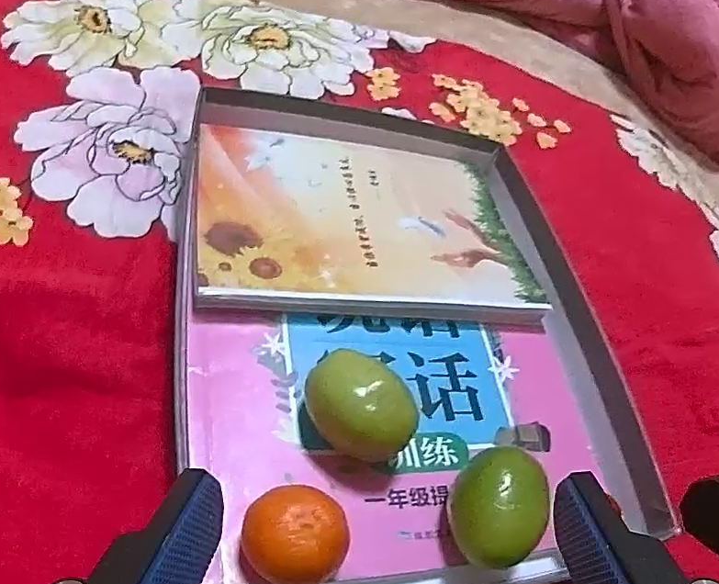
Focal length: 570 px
**Question:** What's the distance to the surface at <519, 59> from the camera position? I need it in cm.
**Answer:** 62.3 centimetres.

**Question:** I want to know how far the surface at <34, 378> is from the camera. I need it in cm.
**Answer:** 21.8 centimetres.

**Question:** Compare the surface at <448, 416> with the surface at <621, 139>: which one is closer to the camera?
**Answer:** The surface at <448, 416>.

**Question:** When you look at this picture and think about how far things are from the camera, which would you say is nearer, the surface at <241, 248> or the surface at <342, 544>?
**Answer:** The surface at <342, 544>.

**Question:** Kindly provide the distance between the surface at <342, 544> and the surface at <34, 378>. I need it in cm.
**Answer:** 15.0 centimetres.

**Question:** Estimate how far from the lens the surface at <116, 215> is. I need it in cm.
**Answer:** 27.9 centimetres.

